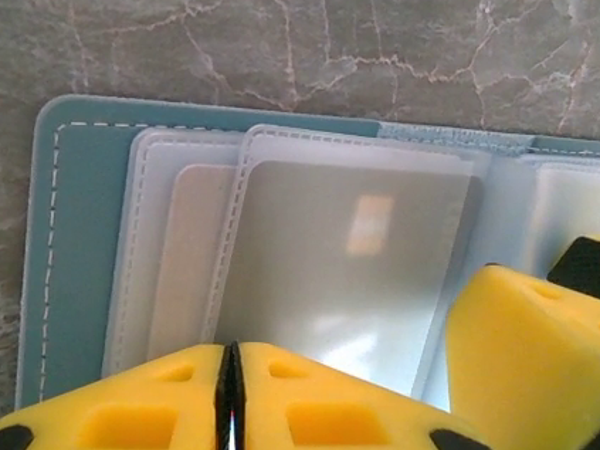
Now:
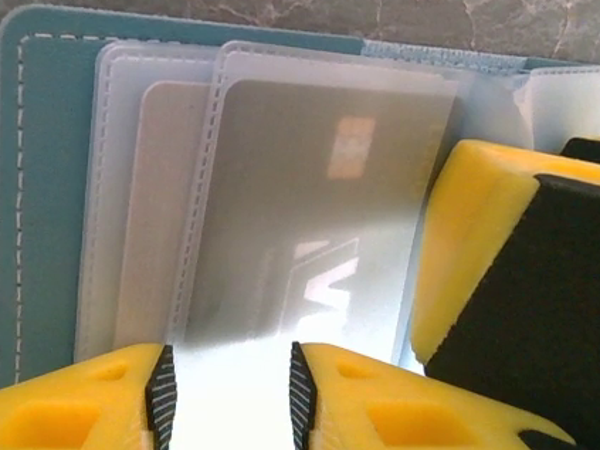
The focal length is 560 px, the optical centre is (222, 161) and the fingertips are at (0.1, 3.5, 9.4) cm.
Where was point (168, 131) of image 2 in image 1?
[193, 211]
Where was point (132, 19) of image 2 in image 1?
[161, 107]
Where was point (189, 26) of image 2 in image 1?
[215, 112]
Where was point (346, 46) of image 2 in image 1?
[364, 128]
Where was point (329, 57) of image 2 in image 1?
[348, 139]
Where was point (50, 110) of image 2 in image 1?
[83, 191]
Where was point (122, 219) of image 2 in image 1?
[147, 294]
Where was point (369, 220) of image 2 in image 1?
[389, 297]
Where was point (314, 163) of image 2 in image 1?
[333, 241]
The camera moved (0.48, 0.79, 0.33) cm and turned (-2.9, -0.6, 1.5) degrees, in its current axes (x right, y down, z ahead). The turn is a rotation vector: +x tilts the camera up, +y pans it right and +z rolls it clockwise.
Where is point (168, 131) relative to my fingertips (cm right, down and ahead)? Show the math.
Match in image 1: (193, 211)
Lens distortion: small
Corrected for the turn = (193, 211) rotated by (2.9, 0.6, -1.5) degrees = (200, 183)
Parallax in y = 183 - 131 = 52 px
Pixels from centre = 183 - 161 = 22 px
Depth = (focal length * move down - pixels from centre * move ahead) / parallax = (560 * 0.79 - 22 * 0.33) / 52 = (442.4 - 7.26) / 52 = 435.14 / 52 = 8.4 cm
Right of the camera = (x - centre x) * depth / focal length = (168 - 222) * 8.4 / 560 = -0.8 cm
Down from the camera = (y - centre y) * depth / focal length = (131 - 161) * 8.4 / 560 = -0.5 cm
From the fingertips = (right, down, depth) - fingertips = (-0.8, -0.5, 8.4) - (0.1, 3.5, 9.4) = (-0.9, -4.0, -1.0) cm
Between the fingers? no
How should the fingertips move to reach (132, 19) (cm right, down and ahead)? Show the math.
Match in image 1: (161, 107)
Lens distortion: small
Corrected for the turn = (161, 107) rotated by (2.9, 0.6, -1.5) degrees = (165, 80)
Parallax in y = 80 - 19 = 61 px
Pixels from centre = 80 - 161 = -81 px
Depth = (focal length * move down - pixels from centre * move ahead) / parallax = (560 * 0.79 - (-81) * 0.33) / 61 = (442.4 - (-26.73)) / 61 = 469.13 / 61 = 7.7 cm
Right of the camera = (x - centre x) * depth / focal length = (132 - 222) * 7.7 / 560 = -1.2 cm
Down from the camera = (y - centre y) * depth / focal length = (19 - 161) * 7.7 / 560 = -2.0 cm
From the fingertips = (right, down, depth) - fingertips = (-1.2, -2.0, 7.7) - (0.1, 3.5, 9.4) = (-1.3, -5.5, -1.7) cm
Between the fingers? no
